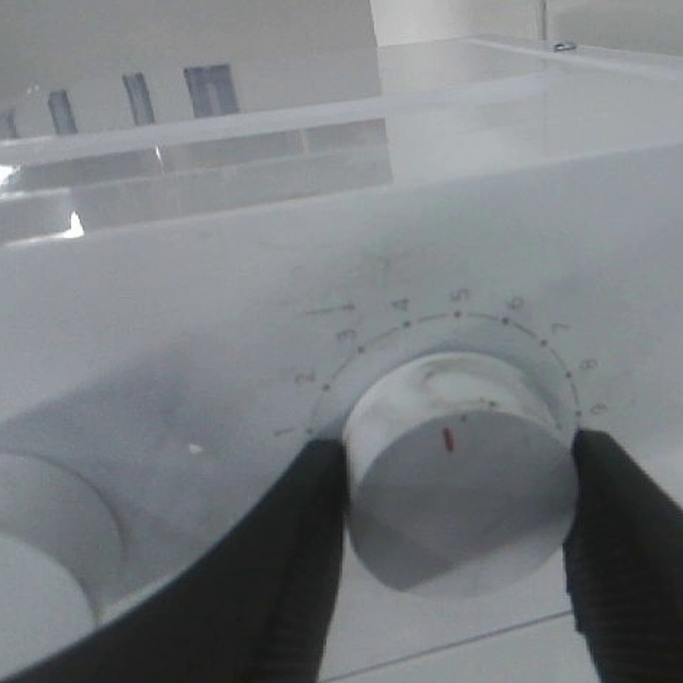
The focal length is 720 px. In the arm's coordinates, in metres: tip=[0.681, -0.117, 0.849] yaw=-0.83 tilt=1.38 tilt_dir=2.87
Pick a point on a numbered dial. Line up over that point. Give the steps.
Numbered dial: at (463, 511)
Spot straight below the gripper: (446, 496)
Error right in the picture: about 0.008 m
Error up in the picture: about 0.012 m (as if seen from straight overhead; perspective puts the point's pixel below the landing spot)
Picture right, in the arm's axes = (cos(yaw), sin(yaw)) = (cos(-0.83), sin(-0.83)) = (0.675, -0.738)
Picture up, in the arm's axes = (-sin(yaw), cos(yaw)) = (0.738, 0.675)
Move = error right * picture right + error up * picture up = 0.008 * (0.675, -0.738) + 0.012 * (0.738, 0.675) = (0.014, 0.002) m
Goal = tip + move = (0.681, -0.117) + (0.014, 0.002) = (0.695, -0.115) m
Length of the move = sqrt(0.014^2 + 0.002^2) = 0.014 m
Lined up before moving (within 0.02 m)? 0.014 < 0.02, so yes
